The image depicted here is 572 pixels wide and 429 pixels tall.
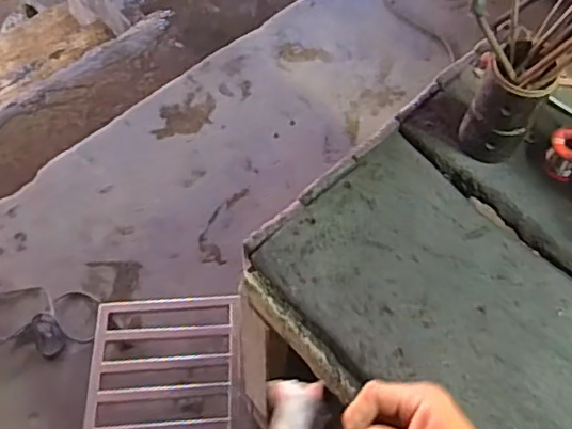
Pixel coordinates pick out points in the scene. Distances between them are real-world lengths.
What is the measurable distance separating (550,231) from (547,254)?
0.030m

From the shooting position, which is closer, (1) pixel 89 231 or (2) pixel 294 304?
(2) pixel 294 304

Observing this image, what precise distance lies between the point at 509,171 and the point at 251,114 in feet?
4.103

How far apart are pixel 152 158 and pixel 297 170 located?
1.473 feet

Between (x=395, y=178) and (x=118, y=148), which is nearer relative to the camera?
(x=395, y=178)

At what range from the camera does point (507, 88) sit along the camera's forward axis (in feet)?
2.257

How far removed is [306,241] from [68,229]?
1.170 metres

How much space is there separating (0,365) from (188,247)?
530 millimetres

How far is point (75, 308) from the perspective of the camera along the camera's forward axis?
65.14 inches

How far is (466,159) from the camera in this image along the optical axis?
2.781ft

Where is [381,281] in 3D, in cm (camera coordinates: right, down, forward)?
(12.0, 7.8, 78.7)

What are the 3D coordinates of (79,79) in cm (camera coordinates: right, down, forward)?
(-81.0, -53.9, 238.1)

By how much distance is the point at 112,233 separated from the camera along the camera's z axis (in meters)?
1.778

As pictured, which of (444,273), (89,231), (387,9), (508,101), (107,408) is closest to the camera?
(508,101)

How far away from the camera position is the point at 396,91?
2036 millimetres

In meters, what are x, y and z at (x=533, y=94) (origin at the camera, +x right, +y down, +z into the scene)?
(0.283, -0.139, 0.681)

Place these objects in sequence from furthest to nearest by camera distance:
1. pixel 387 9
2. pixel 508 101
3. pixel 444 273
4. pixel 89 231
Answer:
1. pixel 387 9
2. pixel 89 231
3. pixel 444 273
4. pixel 508 101

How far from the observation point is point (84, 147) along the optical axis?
1.914 metres

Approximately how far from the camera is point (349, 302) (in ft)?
2.540

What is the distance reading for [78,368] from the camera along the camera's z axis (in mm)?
1610

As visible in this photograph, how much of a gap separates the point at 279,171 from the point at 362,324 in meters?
1.166

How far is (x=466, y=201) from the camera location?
827mm

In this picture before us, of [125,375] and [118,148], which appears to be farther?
[118,148]
